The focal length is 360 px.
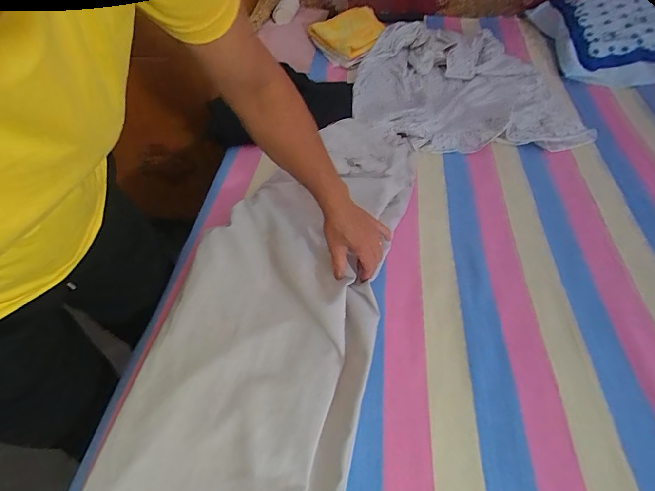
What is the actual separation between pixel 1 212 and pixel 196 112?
768 mm

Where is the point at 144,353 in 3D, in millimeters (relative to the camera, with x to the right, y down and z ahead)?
(-246, 145, 476)

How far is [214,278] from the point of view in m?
0.536

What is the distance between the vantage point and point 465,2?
1.035m

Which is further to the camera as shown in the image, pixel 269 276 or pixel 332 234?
pixel 269 276

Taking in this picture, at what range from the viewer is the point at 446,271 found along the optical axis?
582 millimetres

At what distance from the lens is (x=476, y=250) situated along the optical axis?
0.598 m

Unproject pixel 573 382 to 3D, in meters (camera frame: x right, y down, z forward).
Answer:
(0.316, 0.176, 0.456)

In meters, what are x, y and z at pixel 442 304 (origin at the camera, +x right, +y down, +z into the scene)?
(0.180, 0.092, 0.555)

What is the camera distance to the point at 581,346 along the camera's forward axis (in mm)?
481

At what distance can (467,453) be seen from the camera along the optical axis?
41.2cm

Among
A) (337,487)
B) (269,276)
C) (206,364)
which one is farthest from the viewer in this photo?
(269,276)

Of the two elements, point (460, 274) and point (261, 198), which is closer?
point (460, 274)

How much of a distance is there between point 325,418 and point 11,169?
1.242 ft

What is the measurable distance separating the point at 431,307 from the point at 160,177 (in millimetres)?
857

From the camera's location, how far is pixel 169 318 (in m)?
0.502

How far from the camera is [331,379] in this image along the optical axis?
451 millimetres

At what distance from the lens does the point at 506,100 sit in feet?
2.600

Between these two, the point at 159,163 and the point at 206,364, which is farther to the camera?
the point at 159,163

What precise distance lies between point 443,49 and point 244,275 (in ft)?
2.585

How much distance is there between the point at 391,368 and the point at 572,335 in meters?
0.258

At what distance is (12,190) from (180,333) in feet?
1.040

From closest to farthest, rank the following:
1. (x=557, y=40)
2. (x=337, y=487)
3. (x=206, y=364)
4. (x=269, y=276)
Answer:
(x=337, y=487) < (x=206, y=364) < (x=269, y=276) < (x=557, y=40)
